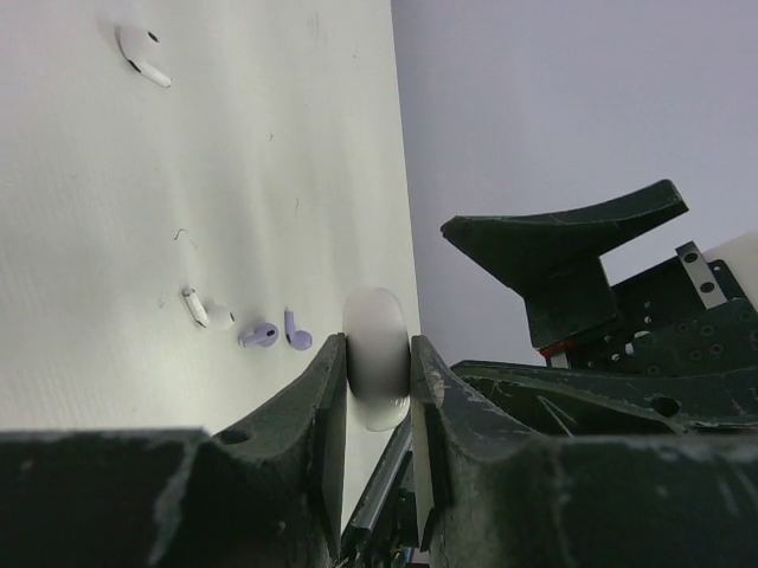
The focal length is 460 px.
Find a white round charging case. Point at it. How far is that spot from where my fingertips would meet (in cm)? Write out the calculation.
Where the fingertips would meet: at (378, 342), depth ≈ 14.9 cm
White round charging case: at (377, 379), depth ≈ 13.9 cm
Ahead = object depth − fingertip depth = 13.9 − 14.9 = -1.0 cm
Right of the fingertips ≈ 0.0 cm
Down from the fingertips ≈ 1.0 cm
Distance = √(ahead² + right² + down²) = √((-1.0)² + 0.0² + 1.0²) = 1.4 cm
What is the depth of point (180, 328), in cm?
24.2
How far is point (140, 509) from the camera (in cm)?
3.1
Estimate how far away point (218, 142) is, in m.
0.277
